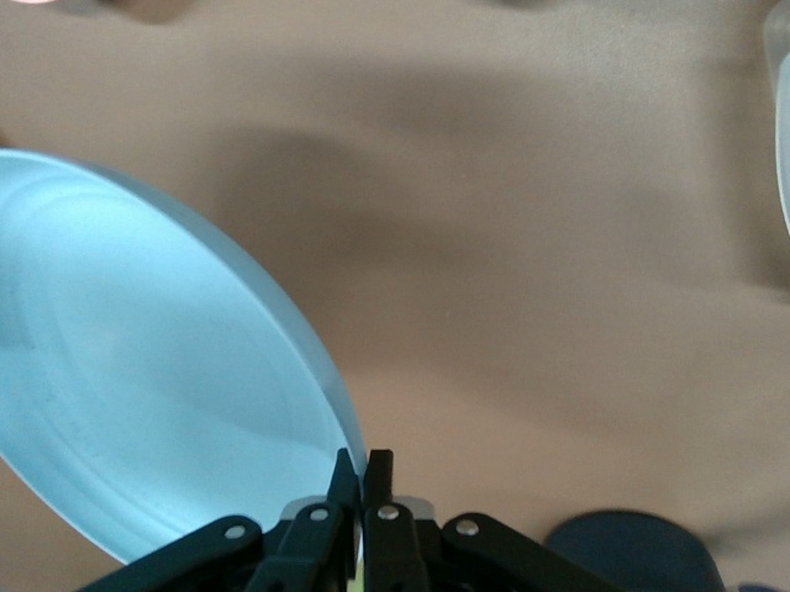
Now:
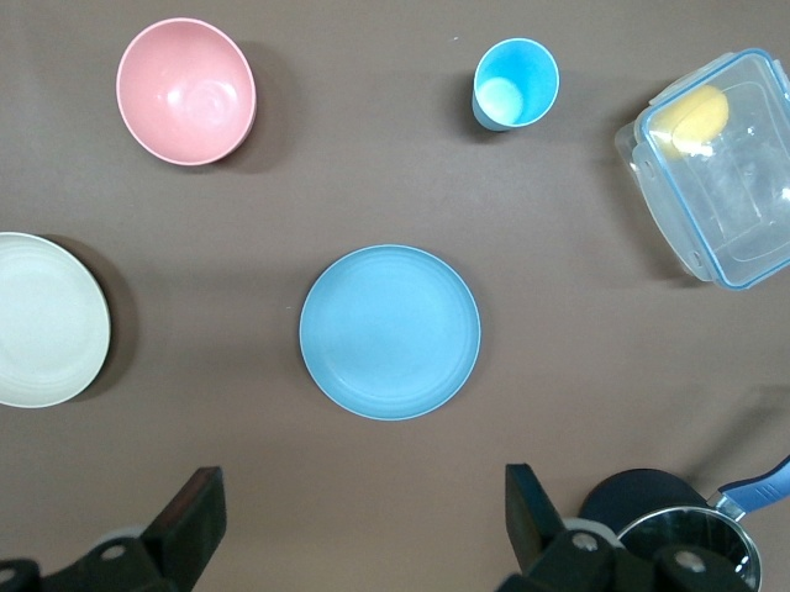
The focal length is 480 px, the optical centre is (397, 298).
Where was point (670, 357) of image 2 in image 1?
[738, 396]
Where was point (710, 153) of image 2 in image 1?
out of view
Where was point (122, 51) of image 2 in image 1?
out of view
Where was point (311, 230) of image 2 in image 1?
[234, 125]
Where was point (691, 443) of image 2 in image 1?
[729, 504]
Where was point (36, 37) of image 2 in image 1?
out of view
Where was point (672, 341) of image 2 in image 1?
[748, 376]
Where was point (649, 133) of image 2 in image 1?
out of view
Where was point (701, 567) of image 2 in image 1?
on the gripper
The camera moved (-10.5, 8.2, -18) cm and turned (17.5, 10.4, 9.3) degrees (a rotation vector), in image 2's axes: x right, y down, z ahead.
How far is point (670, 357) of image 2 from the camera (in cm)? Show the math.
Same point in image 1: (738, 396)
Lens distortion: small
Without the rotation = (738, 396) rotated by (-17.5, -10.4, -9.3) degrees = (667, 491)
Parallax in y = 491 − 357 = 134 px
Pixels from centre = 491 − 298 = 193 px
Depth = (focal length × move down − pixels from centre × move ahead) / parallax = (480 × 8.2 − 193 × (-18)) / 134 = (3936 − (-3474)) / 134 = 7410 / 134 = 55.3 cm
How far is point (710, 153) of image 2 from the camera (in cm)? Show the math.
Same point in image 1: out of view, so can't triangulate
Depth ≈ 45.1 cm
